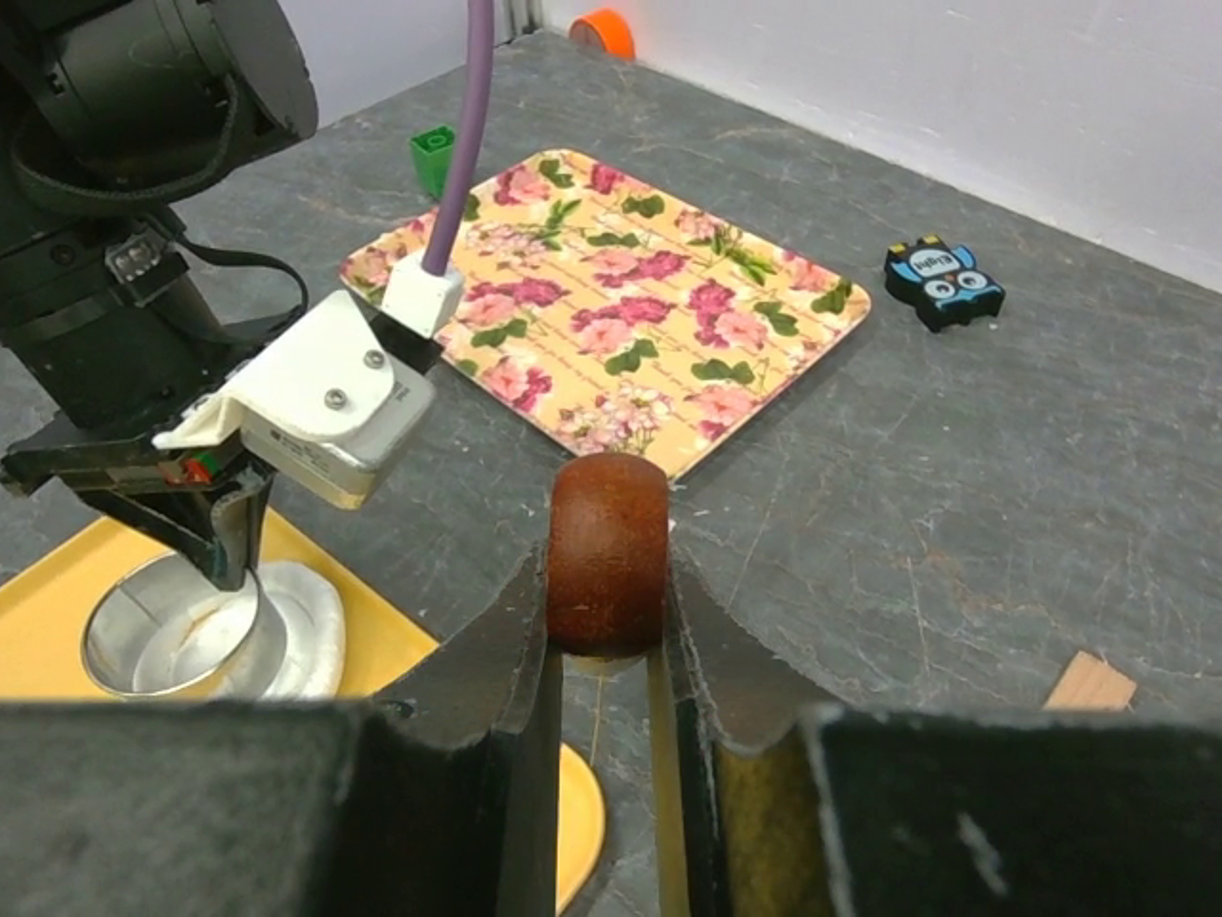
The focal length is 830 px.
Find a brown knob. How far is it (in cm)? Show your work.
Location: (611, 488)
Edges: (605, 658), (609, 453)
Apparent size = sqrt((609 - 605)**2 + (658 - 453)**2) = 205 px
True size ~ 2.6 cm
Distance = focal length * true size / apparent size = 830 * 2.6 / 205 = 10.5 cm
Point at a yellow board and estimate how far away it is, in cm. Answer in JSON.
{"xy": [4, 654], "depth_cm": 38.2}
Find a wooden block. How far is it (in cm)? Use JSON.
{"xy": [1095, 688], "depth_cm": 33.6}
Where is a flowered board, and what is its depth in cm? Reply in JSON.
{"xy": [646, 319], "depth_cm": 51.5}
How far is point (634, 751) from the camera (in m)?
0.343
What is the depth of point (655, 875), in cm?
31.0
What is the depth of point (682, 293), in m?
0.530
